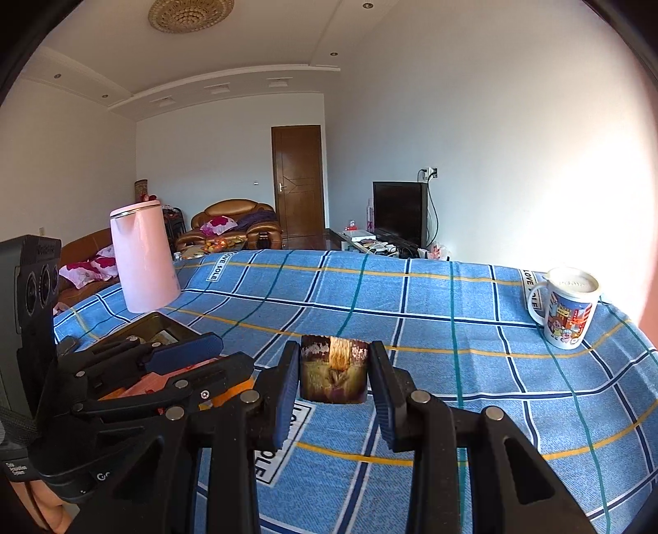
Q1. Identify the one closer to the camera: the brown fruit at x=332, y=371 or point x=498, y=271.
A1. brown fruit at x=332, y=371

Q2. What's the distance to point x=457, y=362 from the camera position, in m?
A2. 0.260

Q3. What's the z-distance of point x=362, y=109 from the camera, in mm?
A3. 2418

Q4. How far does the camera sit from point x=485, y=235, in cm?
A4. 119.7

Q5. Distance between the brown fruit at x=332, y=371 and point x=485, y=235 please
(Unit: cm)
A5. 141.9

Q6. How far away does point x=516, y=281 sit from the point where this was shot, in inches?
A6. 13.9

